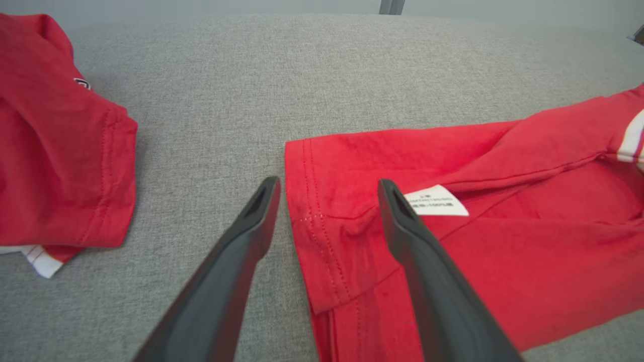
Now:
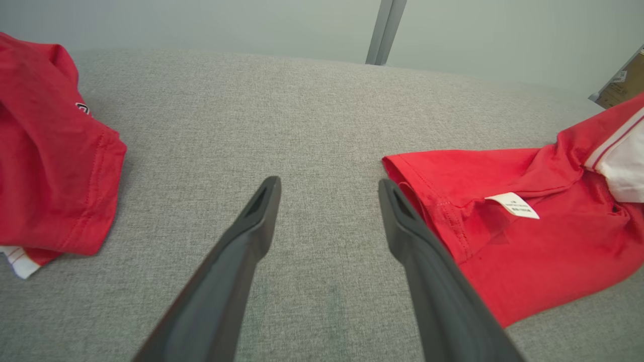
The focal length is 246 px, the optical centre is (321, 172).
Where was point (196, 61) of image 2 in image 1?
[199, 25]
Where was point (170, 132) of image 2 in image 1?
[183, 106]
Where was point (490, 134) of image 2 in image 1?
[537, 83]
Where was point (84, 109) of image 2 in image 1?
[85, 85]
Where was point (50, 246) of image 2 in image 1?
[69, 242]
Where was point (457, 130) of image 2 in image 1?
[499, 80]
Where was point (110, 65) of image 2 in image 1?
[107, 38]
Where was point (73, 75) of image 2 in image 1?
[67, 48]
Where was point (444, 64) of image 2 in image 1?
[465, 12]
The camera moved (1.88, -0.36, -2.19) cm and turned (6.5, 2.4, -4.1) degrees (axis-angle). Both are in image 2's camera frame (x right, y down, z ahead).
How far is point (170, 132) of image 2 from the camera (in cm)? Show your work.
In image 1: (183, 106)
Lens distortion: small
Corrected for the turn = (183, 106) rotated by (-6.5, -2.4, 4.1) degrees = (177, 124)
Parallax in y = 124 − 132 = -8 px, too small to triangulate
Estimated depth ≈ 21.0 cm
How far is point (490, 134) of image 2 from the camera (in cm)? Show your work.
In image 1: (537, 83)
Lens distortion: too large to triangulate
Estimated depth ≈ 28.1 cm
